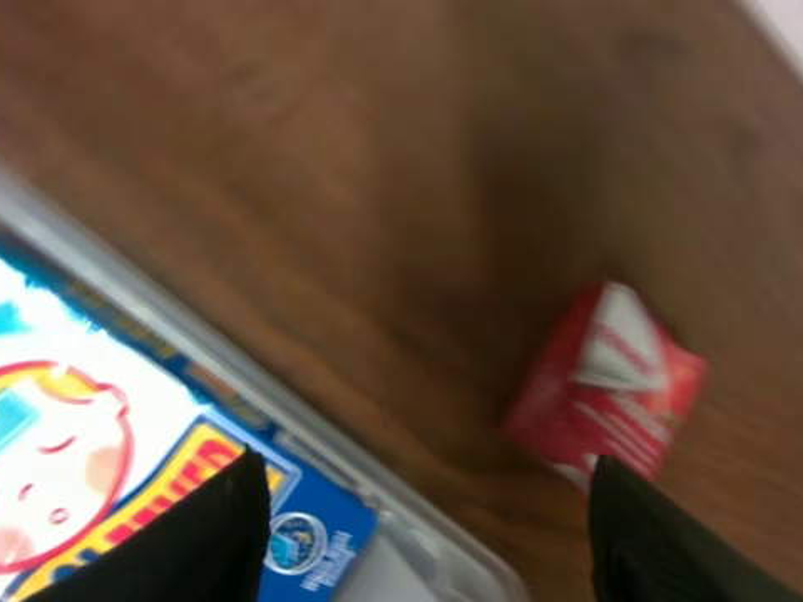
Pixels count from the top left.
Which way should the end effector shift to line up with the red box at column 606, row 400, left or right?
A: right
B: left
A
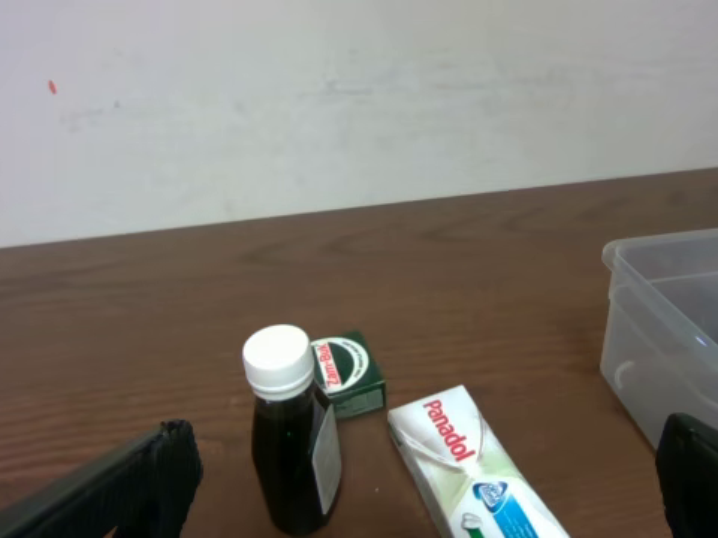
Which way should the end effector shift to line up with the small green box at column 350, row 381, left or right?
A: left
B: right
A
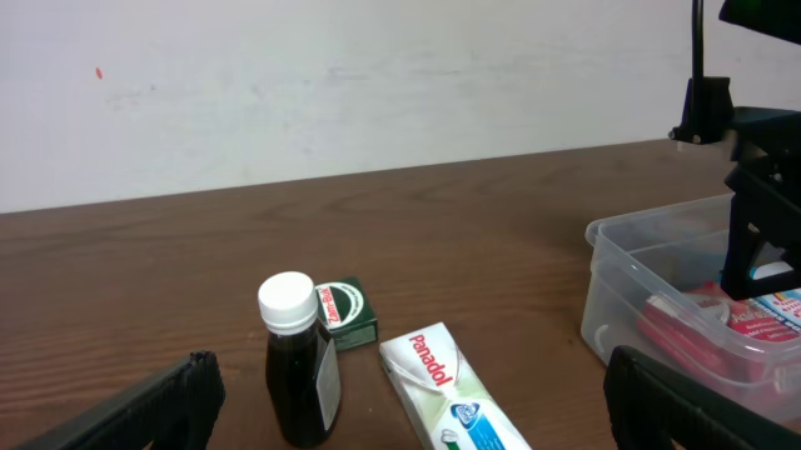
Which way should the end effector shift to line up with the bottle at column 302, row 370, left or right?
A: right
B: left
B
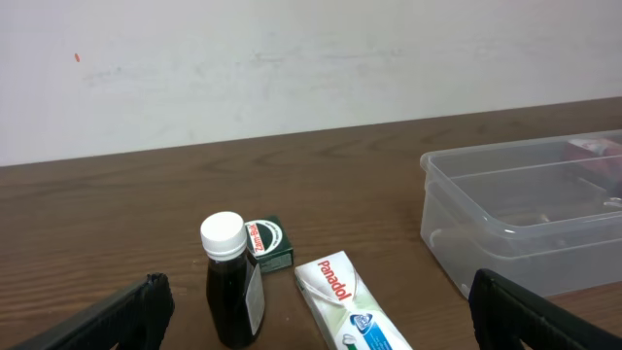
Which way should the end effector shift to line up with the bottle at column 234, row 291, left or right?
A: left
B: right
A
